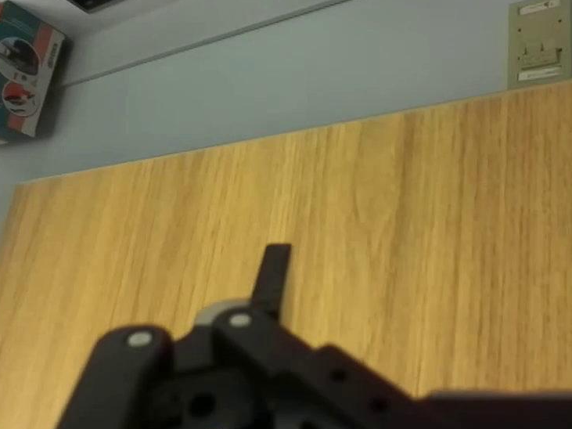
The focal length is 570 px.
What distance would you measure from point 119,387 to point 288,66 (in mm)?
810

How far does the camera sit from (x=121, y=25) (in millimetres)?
1182

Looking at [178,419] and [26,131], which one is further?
[26,131]

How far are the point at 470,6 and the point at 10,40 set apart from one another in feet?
2.942

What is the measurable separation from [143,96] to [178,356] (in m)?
1.017

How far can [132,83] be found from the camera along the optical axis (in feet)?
3.622

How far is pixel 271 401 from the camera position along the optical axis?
3.93 inches

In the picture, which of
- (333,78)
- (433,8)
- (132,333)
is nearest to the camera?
(132,333)

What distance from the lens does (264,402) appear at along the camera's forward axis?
4.11 inches

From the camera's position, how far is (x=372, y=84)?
75.8 cm

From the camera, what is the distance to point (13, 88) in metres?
1.153

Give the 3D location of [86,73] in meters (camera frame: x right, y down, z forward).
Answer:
(-0.410, -0.292, 1.214)

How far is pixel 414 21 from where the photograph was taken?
742mm

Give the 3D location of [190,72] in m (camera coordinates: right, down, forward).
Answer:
(-0.165, -0.248, 1.007)

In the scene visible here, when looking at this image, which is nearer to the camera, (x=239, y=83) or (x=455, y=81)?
(x=455, y=81)

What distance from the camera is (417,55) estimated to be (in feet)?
2.379

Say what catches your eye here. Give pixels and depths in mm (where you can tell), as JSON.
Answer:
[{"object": "wooden door", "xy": [368, 246]}, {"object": "beige wall plate", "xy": [541, 37], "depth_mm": 616}]
